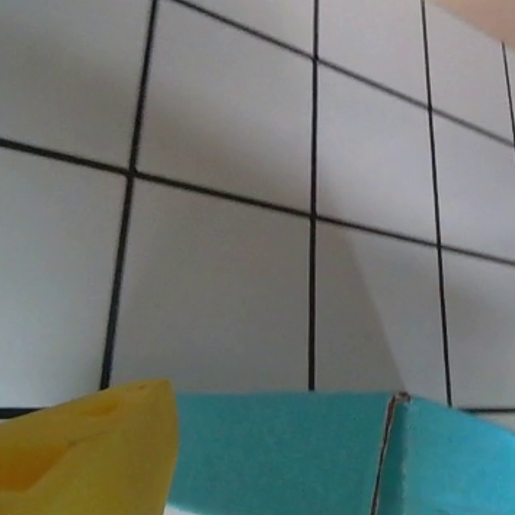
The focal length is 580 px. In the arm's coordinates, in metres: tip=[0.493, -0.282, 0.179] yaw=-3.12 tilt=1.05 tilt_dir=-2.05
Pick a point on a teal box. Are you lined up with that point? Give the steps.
Teal box: at (294, 466)
Where the gripper would land if it went straight down: (54, 424)
Error right in the image ≈ 0.022 m
Error up in the image ≈ -0.011 m
Image right, in the arm's axes = (cos(yaw), sin(yaw)) = (cos(-3.12), sin(-3.12)) = (-1.000, -0.022)
Image up, in the arm's axes = (-sin(yaw), cos(yaw)) = (0.022, -1.000)
Move = error right × image right + error up × image up = 0.022 × (-1.000, -0.022) + (-0.011) × (0.022, -1.000) = (-0.022, 0.011) m
New position = tip + move = (0.493, -0.282) + (-0.022, 0.011) = (0.471, -0.271) m
Distance to move = √((-0.022)² + 0.011²) = 0.025 m
Lined up (within 0.02 m)? 0.025 ≥ 0.02, so no
